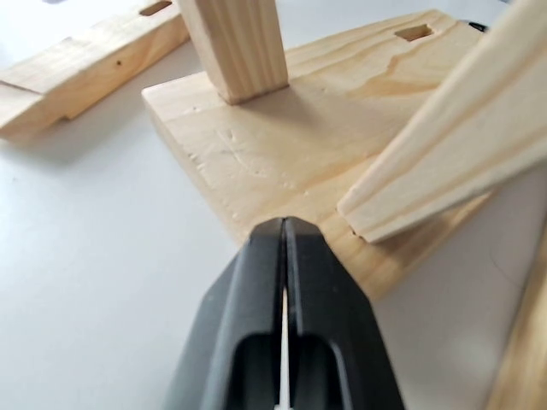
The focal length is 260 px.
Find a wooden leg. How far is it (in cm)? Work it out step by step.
Pixel: (234, 33)
Edge pixels: (198, 54), (279, 36)
Apparent size = √((279 - 198)² + (54 - 36)²) = 83 px
Real size ≈ 4.0 cm
Depth = focal length · real size / apparent size = 260 · 4.0 / 83 = 12.5 cm
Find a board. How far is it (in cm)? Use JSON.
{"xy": [279, 154], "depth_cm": 12.2}
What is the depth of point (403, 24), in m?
0.188
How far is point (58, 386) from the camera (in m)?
0.083
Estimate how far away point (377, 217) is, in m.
0.092
